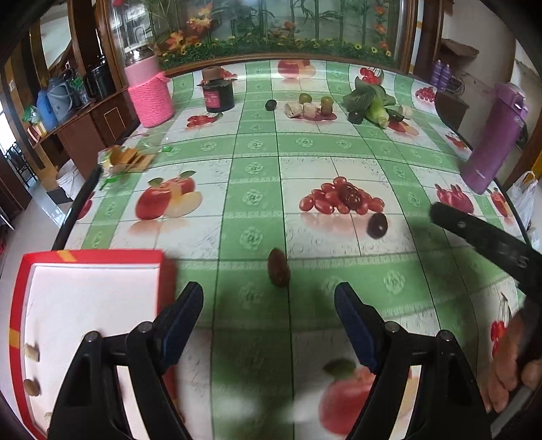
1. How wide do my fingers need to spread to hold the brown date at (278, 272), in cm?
1.7 centimetres
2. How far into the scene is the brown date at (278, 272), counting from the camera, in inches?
6.4 inches
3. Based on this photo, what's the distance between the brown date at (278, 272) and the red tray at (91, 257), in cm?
18.0 centimetres
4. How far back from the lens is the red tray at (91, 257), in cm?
14.7 centimetres
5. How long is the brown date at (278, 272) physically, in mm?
33 millimetres
